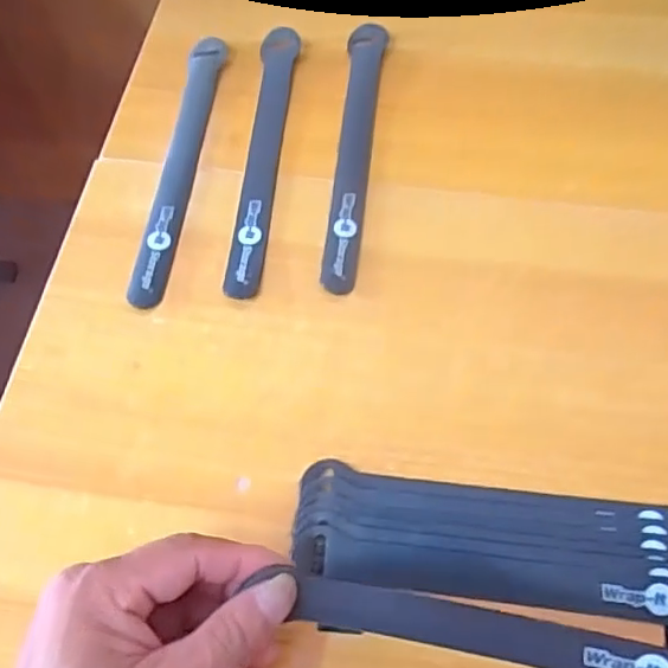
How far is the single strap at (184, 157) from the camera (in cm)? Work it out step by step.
Endpoints: (212, 37), (142, 308)
Physical span ~ 16.9 cm
Span in pixels = sqrt((212 - 142)**2 + (308 - 37)**2) = 280 px
Focal length ~ 700 px
Distance = focal length * physical span / span in pixels = 700 * 16.9 / 280 = 42.2 cm
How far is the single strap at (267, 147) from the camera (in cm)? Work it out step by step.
Endpoints: (284, 26), (238, 299)
Physical span ~ 16.7 cm
Span in pixels = sqrt((284 - 238)**2 + (299 - 26)**2) = 277 px
Distance = focal length * physical span / span in pixels = 700 * 16.7 / 277 = 42.2 cm
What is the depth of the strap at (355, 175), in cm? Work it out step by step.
Endpoints: (371, 23), (333, 294)
Physical span ~ 16.4 cm
Span in pixels = sqrt((371 - 333)**2 + (294 - 23)**2) = 274 px
Distance = focal length * physical span / span in pixels = 700 * 16.4 / 274 = 41.9 cm
